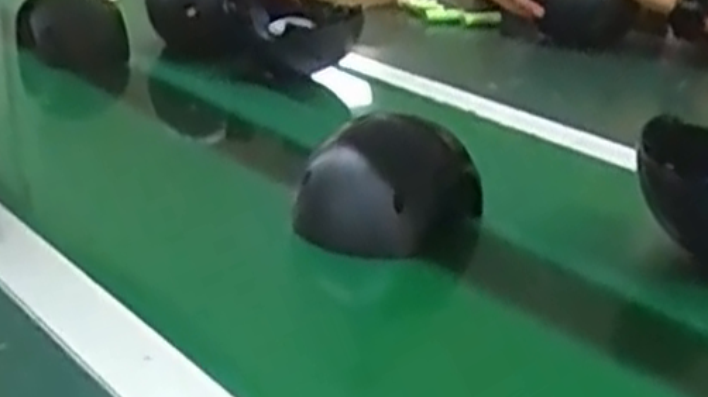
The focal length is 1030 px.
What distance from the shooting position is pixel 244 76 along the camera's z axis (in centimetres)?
98.3

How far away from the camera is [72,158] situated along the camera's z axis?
1.065 meters

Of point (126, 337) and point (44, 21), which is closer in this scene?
point (126, 337)

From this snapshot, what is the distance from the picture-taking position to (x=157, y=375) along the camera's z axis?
47.1 cm

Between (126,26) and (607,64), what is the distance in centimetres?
51.7

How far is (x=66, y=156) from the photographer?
3.496 ft

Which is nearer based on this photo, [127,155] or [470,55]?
[127,155]

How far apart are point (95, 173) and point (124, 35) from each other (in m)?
0.152

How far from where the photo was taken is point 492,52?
1.216m

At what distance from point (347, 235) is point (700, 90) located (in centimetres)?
52.1

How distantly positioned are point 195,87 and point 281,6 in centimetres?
11.3

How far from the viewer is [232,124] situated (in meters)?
0.973

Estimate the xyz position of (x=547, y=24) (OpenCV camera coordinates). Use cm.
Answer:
(22.6, -20.3, 119.7)

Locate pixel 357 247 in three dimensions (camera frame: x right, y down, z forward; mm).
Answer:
(2, 29, 625)

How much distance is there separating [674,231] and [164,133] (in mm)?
539

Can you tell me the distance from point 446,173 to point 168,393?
23.4 centimetres

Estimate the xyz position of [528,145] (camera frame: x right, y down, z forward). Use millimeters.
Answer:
(147, -45, 870)

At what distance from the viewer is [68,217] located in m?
1.085

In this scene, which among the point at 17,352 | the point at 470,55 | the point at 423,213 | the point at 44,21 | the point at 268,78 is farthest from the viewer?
the point at 470,55

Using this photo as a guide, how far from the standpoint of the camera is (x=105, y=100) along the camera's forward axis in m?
1.019

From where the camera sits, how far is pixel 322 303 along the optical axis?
0.660m

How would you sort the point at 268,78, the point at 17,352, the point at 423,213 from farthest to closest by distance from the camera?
the point at 268,78, the point at 423,213, the point at 17,352

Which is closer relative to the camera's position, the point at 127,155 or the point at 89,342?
the point at 89,342
